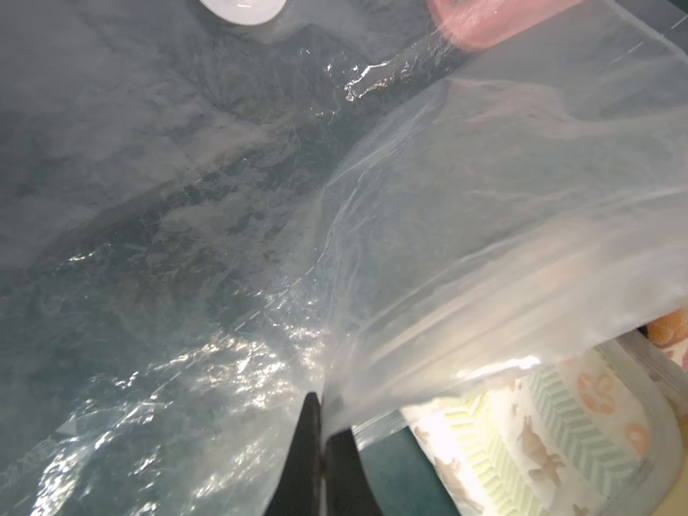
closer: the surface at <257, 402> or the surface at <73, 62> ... The surface at <73, 62>
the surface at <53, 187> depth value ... 116 millimetres
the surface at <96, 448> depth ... 133 millimetres
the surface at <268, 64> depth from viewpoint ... 147 millimetres
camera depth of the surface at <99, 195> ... 123 millimetres
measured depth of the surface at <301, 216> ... 163 millimetres
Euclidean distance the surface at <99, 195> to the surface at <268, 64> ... 102 millimetres
